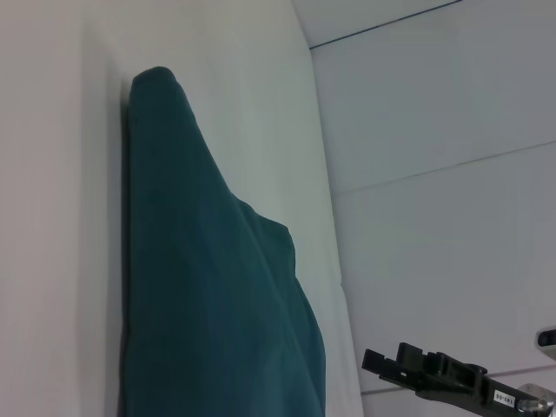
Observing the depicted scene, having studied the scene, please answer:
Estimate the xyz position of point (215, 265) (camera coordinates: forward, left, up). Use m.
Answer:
(0.275, 0.029, -0.028)

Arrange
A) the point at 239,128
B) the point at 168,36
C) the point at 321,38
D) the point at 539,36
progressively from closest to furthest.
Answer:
1. the point at 168,36
2. the point at 239,128
3. the point at 539,36
4. the point at 321,38

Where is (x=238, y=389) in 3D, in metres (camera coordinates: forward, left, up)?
(0.257, 0.016, -0.086)

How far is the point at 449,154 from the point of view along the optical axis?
100.2cm

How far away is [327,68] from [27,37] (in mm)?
1017

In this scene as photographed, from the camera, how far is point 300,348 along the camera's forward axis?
359mm

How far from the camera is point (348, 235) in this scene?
3.329 feet

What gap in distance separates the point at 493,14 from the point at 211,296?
3.462 ft

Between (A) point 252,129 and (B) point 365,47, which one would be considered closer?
(A) point 252,129

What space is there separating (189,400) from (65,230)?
9.4 cm

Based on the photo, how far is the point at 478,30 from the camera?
1088 mm

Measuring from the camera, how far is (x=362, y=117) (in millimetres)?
1115

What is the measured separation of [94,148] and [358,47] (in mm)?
1017

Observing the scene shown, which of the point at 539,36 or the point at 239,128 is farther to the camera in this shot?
the point at 539,36

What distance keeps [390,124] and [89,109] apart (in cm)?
87.6

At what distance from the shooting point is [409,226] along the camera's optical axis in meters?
0.975

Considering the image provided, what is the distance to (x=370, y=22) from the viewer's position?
3.865ft

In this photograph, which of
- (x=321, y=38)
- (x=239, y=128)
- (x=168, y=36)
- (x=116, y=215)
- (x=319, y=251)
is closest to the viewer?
(x=116, y=215)

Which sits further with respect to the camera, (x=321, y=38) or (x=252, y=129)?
(x=321, y=38)

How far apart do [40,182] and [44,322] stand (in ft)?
0.199

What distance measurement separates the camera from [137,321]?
9.96 inches

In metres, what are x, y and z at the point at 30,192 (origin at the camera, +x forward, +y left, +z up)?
(0.224, 0.101, 0.008)

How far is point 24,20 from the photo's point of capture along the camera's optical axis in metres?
0.246
